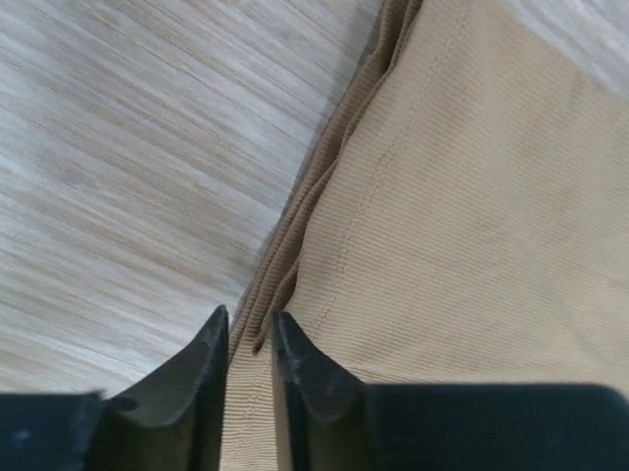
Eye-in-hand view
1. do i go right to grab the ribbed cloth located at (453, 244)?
Yes
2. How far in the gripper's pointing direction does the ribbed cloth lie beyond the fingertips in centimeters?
3.5 centimetres
